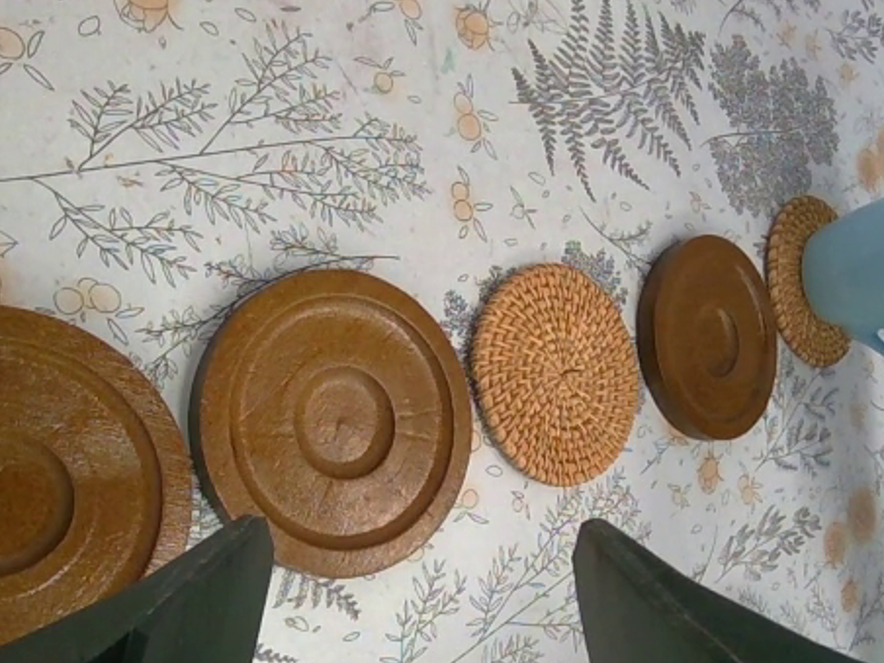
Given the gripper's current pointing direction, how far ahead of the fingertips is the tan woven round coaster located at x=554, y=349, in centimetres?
16 centimetres.
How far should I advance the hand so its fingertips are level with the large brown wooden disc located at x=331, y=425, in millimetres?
96 millimetres.
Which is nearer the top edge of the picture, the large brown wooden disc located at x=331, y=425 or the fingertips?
The large brown wooden disc located at x=331, y=425.
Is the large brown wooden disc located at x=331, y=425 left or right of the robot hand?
Left.
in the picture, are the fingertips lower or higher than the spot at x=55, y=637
Higher.
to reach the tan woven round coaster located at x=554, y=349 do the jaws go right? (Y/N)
Y.
